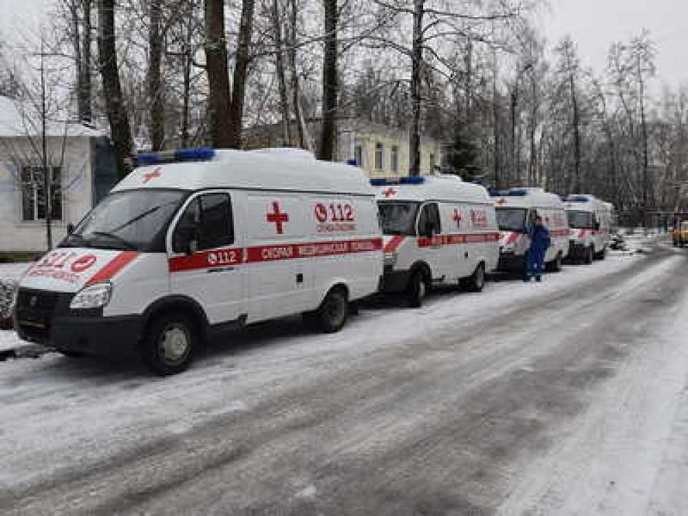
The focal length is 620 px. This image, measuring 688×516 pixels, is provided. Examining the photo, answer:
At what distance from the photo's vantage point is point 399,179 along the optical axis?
1275cm

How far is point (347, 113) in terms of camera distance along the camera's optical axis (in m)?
18.3

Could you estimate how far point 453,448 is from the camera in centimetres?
489

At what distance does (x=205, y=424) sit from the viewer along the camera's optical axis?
17.6 feet

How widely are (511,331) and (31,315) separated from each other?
265 inches

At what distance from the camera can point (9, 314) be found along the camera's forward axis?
877 cm

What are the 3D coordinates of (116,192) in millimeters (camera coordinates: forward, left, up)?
(7742, 2860, 827)

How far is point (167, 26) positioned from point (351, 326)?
8.19 meters

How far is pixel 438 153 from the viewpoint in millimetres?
50438

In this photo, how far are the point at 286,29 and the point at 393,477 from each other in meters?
18.2

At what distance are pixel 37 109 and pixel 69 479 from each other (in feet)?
43.5

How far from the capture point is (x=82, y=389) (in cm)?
635

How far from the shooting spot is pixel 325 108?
666 inches

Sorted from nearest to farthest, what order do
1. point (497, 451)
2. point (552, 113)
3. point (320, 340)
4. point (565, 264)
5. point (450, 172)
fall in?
1. point (497, 451)
2. point (320, 340)
3. point (565, 264)
4. point (450, 172)
5. point (552, 113)

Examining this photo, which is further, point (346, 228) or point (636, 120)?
point (636, 120)

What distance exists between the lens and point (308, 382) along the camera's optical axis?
6.69 meters

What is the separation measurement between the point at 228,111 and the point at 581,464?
979 cm

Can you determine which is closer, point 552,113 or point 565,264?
point 565,264

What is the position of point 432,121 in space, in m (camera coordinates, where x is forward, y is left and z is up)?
(20.39, -2.93, 4.52)

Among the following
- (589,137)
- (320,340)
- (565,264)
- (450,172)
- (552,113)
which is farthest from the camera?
(589,137)

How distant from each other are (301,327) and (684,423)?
580 cm

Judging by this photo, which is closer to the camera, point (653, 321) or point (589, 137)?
point (653, 321)

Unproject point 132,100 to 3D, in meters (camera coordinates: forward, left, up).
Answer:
(17.92, 6.16, 4.60)
